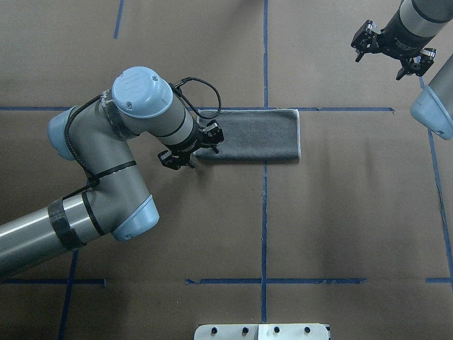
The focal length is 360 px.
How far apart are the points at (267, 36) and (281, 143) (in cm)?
31.7
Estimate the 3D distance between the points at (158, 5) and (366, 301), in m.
0.917
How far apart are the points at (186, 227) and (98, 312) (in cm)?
23.5
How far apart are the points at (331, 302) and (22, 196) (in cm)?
71.6
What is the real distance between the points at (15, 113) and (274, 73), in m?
0.643
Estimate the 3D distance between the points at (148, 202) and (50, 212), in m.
0.135
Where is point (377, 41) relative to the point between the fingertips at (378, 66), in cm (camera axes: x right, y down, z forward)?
-2.4, -2.8, -8.1
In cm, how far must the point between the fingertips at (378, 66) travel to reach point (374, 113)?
16.7
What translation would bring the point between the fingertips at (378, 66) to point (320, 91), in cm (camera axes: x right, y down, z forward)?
-10.0, 2.5, 16.1
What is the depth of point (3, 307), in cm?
73.3
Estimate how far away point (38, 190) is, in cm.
81.9
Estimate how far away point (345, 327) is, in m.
0.726
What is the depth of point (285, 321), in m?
0.728
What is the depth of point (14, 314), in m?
0.729
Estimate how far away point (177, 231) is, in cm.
79.0
